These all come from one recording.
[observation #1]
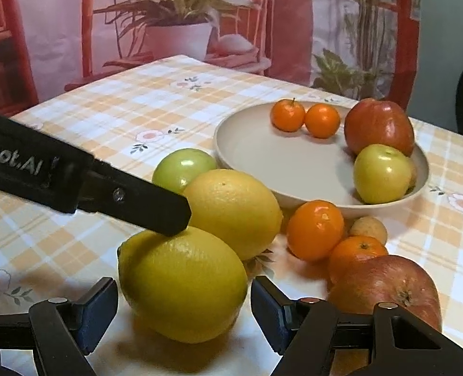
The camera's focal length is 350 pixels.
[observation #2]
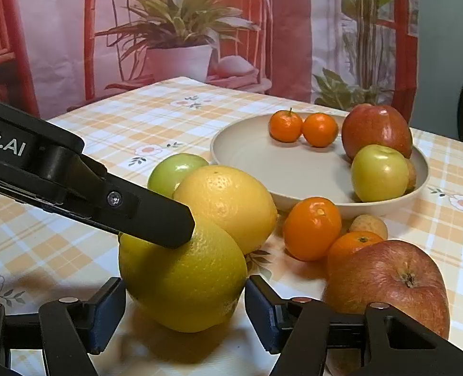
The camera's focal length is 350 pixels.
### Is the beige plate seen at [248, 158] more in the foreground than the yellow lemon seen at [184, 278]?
no

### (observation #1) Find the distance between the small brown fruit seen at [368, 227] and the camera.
21.5 centimeters

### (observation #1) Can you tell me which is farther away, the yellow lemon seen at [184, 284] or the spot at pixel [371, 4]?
the spot at pixel [371, 4]

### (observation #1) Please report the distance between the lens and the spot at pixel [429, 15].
117.9 centimeters

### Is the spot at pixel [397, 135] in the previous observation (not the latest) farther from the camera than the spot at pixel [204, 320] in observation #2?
yes

